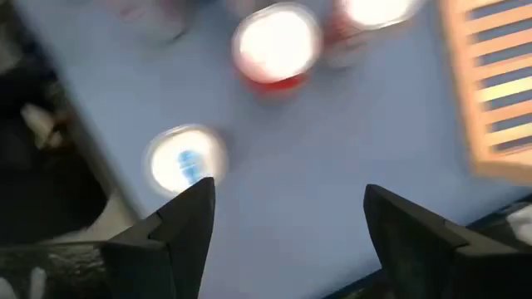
Prompt: Relative to the gripper, where exactly is the can at 278,34: left/right, above/below, ahead/behind, in centimetres?
Response: 0.3 centimeters left, then 6.7 centimeters up, then 13.3 centimeters forward

